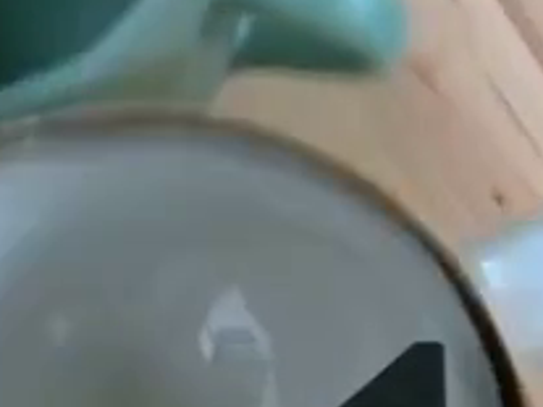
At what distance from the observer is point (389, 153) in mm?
262

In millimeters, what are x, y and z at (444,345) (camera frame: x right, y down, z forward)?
(21, 18, 104)

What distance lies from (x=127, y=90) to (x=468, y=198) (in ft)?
0.47

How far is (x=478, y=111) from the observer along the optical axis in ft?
0.85

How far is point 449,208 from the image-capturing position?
0.26m

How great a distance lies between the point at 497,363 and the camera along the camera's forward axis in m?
0.10

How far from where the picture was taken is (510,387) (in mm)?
103

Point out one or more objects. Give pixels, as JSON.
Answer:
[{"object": "white mug", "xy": [69, 389]}]

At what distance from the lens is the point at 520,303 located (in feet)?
0.36

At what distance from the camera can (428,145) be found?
0.26m

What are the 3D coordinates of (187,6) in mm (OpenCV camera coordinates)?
(-11, -29, 133)

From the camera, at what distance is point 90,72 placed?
0.13 metres
